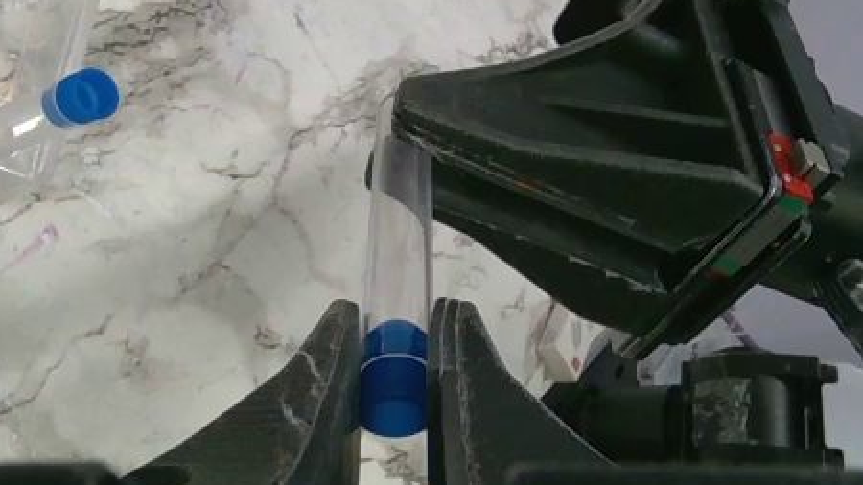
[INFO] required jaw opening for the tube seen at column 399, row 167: 1.1 centimeters.
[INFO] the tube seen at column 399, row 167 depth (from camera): 17.0 centimeters.
